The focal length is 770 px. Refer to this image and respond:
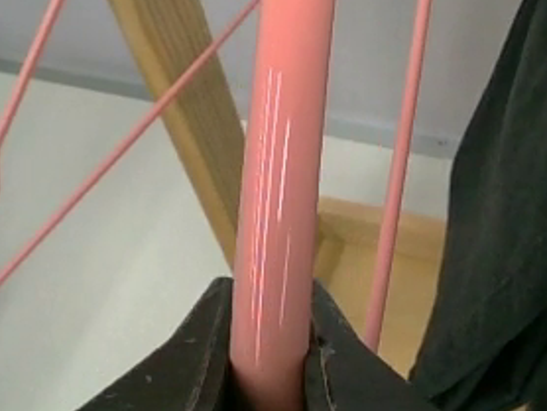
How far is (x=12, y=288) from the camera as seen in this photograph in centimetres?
75.4

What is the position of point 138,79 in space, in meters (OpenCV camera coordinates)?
(-0.153, -0.144, 0.880)

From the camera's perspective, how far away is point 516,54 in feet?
1.193

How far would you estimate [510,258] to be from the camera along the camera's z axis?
0.299 meters

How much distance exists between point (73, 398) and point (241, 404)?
2.015 feet

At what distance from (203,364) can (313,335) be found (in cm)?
1.9

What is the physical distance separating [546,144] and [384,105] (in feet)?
1.565

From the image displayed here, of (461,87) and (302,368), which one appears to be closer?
(302,368)

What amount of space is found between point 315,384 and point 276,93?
3.8cm

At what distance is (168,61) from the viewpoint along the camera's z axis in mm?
369

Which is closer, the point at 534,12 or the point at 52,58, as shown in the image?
the point at 534,12

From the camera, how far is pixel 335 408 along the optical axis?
86 mm

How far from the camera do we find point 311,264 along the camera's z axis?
4.10 inches

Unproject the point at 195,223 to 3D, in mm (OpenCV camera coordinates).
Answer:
(-76, 17, 756)

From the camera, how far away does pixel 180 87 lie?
0.382 m

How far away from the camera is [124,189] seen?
79.7 centimetres

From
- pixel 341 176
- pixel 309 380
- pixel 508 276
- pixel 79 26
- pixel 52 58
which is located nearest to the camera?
pixel 309 380

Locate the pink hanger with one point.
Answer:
[298, 6]
